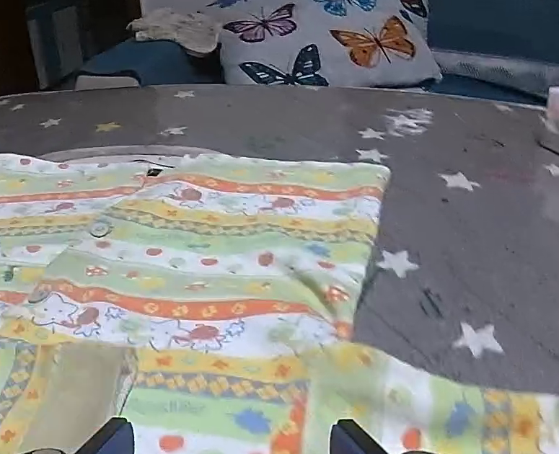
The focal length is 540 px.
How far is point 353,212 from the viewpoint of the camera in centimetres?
32.6

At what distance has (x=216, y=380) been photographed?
0.700ft

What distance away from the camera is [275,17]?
1526 mm

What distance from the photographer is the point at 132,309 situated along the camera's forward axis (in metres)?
0.26

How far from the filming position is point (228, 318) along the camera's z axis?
251 mm

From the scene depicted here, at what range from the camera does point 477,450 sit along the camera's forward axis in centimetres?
17.8

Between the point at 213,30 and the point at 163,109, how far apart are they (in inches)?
45.37

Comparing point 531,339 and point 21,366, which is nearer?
point 21,366

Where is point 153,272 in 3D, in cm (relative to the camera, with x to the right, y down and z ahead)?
(-6.9, 2.5, 29.0)

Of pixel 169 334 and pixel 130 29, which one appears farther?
pixel 130 29

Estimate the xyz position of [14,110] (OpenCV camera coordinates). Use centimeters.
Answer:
(-32.3, -15.4, 59.7)

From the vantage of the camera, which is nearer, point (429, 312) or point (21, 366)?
point (21, 366)

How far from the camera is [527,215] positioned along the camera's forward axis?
1.112ft

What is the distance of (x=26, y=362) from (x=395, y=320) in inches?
6.89

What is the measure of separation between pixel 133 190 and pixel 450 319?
24.1 centimetres

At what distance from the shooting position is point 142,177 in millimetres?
397

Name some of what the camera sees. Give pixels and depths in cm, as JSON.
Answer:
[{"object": "patterned shirt", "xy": [174, 262], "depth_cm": 29.7}]

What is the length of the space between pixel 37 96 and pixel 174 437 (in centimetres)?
58.5
